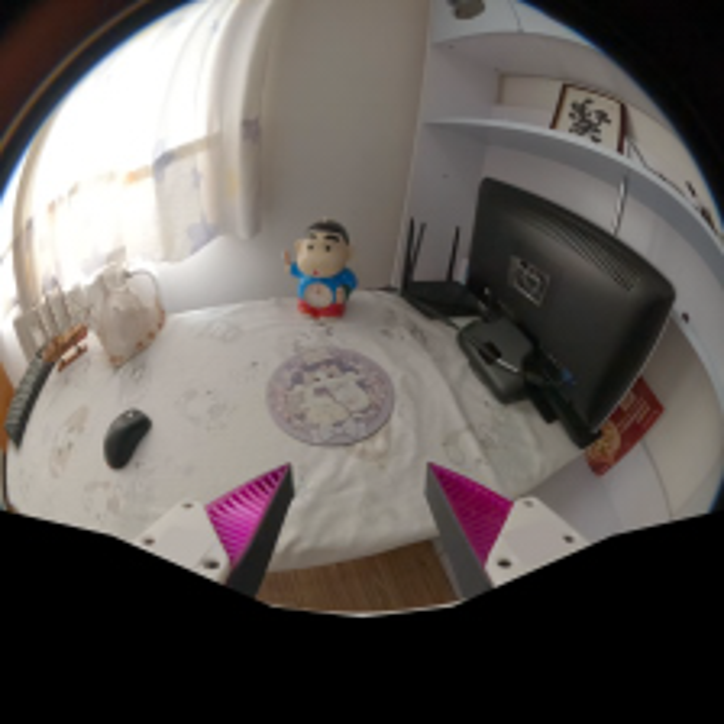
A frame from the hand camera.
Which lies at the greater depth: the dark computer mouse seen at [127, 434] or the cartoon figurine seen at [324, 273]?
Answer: cartoon figurine
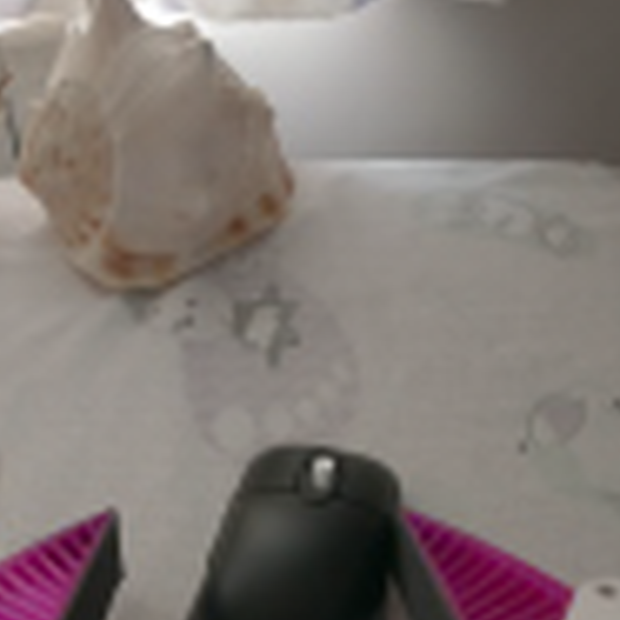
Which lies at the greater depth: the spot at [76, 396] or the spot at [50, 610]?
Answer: spot at [76, 396]
